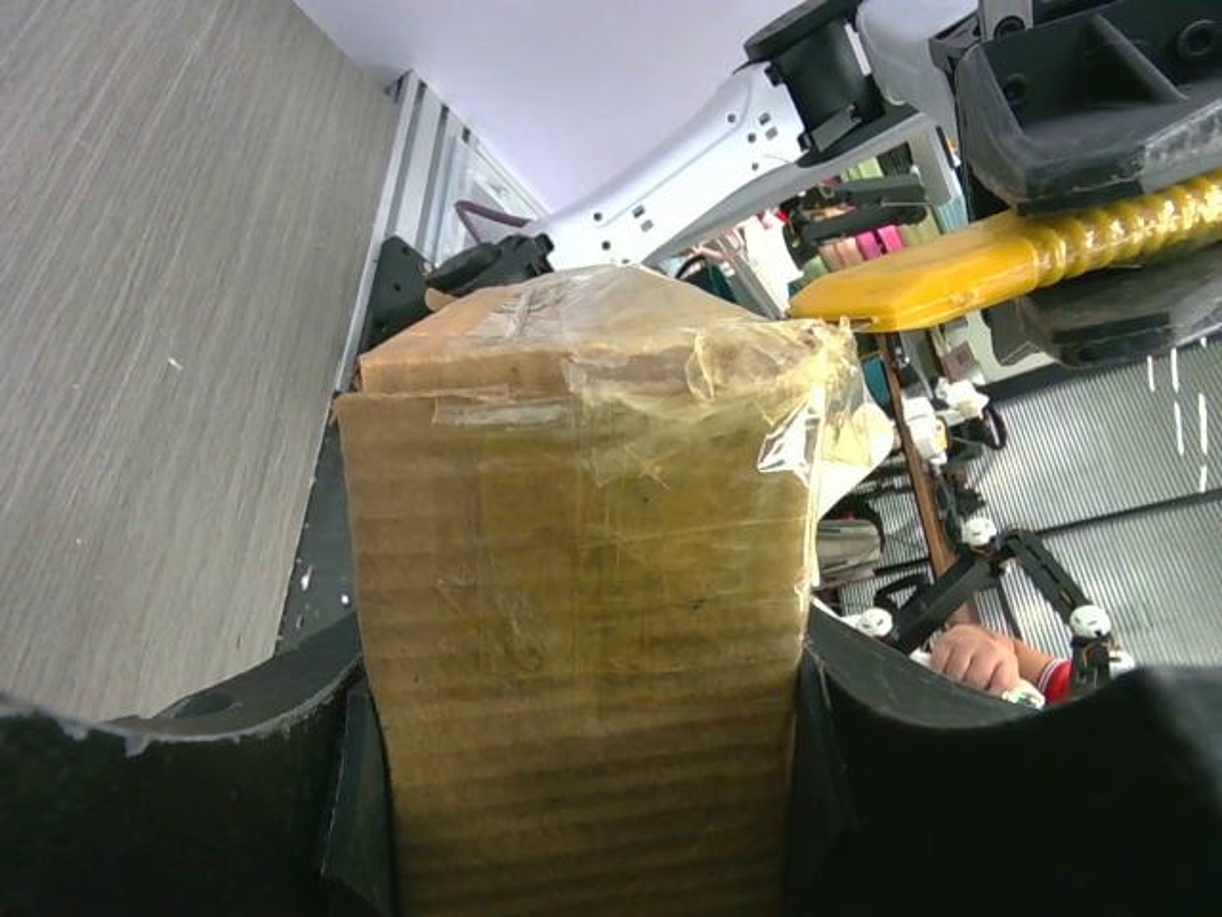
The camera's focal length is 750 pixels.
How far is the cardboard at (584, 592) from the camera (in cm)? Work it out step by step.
Real size ≈ 5.1 cm
Edge pixels: (358, 592), (810, 592)
Size in pixels = 810 − 358 = 452 px
Distance = focal length × real size / size in pixels = 750 × 5.1 / 452 = 8.5 cm
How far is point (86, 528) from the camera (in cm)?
34.0
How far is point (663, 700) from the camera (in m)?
0.09
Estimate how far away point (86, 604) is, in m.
0.33
